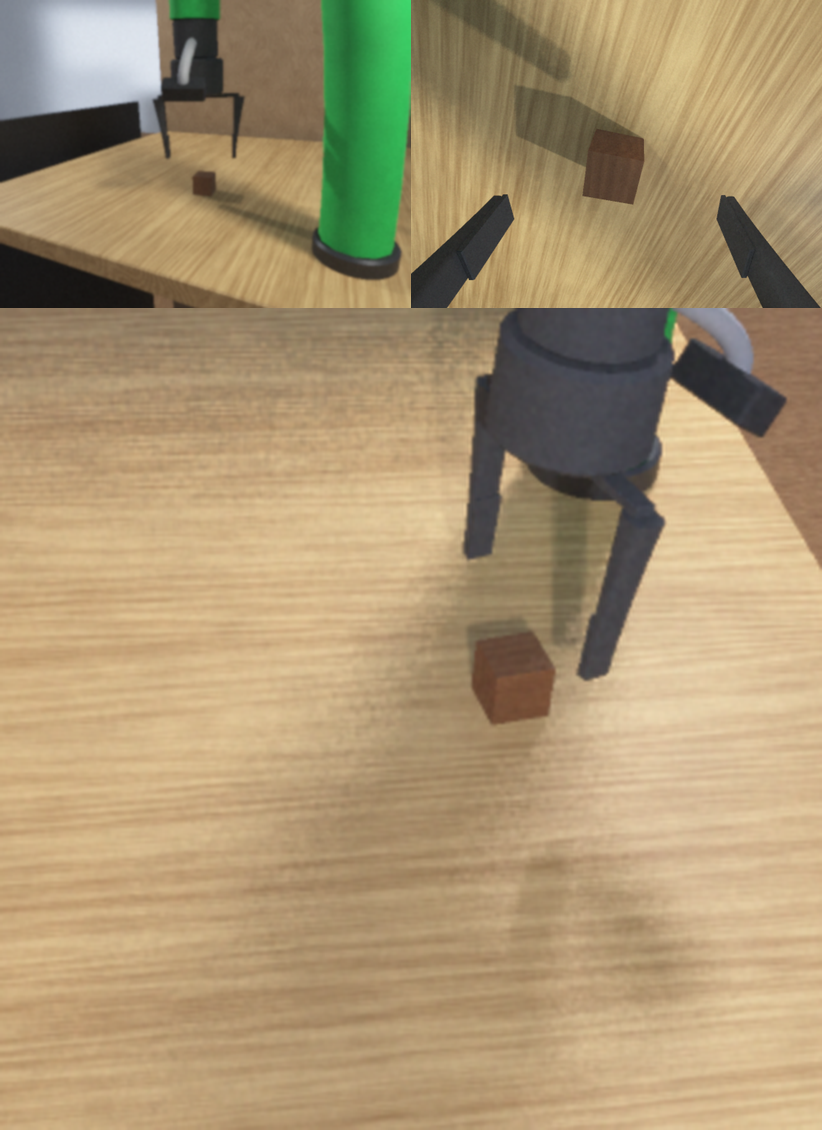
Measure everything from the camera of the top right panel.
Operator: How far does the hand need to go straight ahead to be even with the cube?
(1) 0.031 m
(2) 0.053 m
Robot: 1
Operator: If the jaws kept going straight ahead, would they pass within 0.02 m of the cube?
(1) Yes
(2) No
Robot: 1
